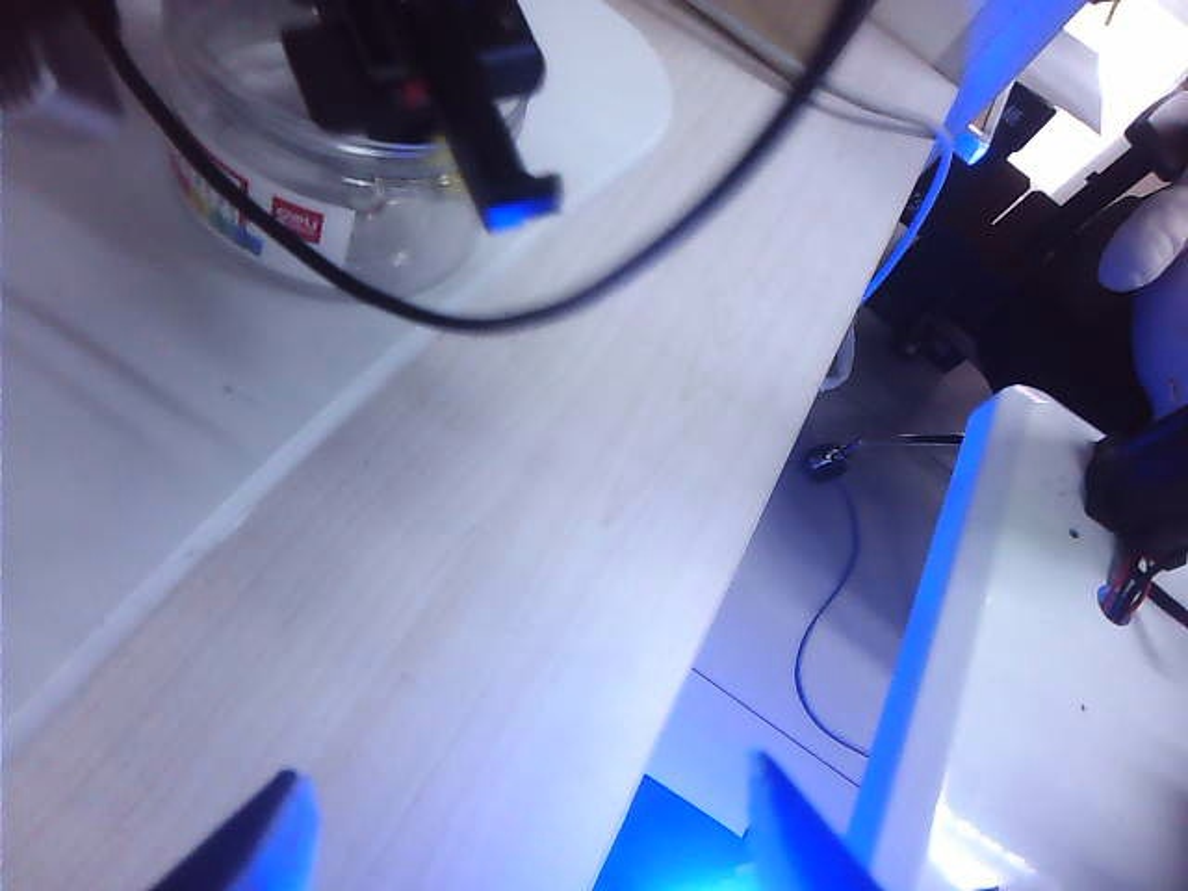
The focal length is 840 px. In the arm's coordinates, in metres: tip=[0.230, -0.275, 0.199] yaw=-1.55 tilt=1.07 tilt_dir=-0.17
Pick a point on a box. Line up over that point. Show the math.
Box: pixel (335, 206)
Where the gripper would land: (357, 882)
Gap right in the image: about -0.042 m
Gap up in the image: about 0.156 m
Image right, in the arm's axes = (cos(yaw), sin(yaw)) = (cos(-1.55), sin(-1.55)) = (0.021, -1.000)
Image up, in the arm's axes = (-sin(yaw), cos(yaw)) = (1.000, 0.021)
Move = gap right * image right + gap up * image up = -0.042 * (0.021, -1.000) + 0.156 * (1.000, 0.021) = (0.155, 0.045) m
New position = tip + move = (0.230, -0.275) + (0.155, 0.045) = (0.385, -0.230) m
Distance to move = sqrt(0.155^2 + 0.045^2) = 0.161 m
Lined up already (within 0.02 m)? 0.161 >= 0.02, so no
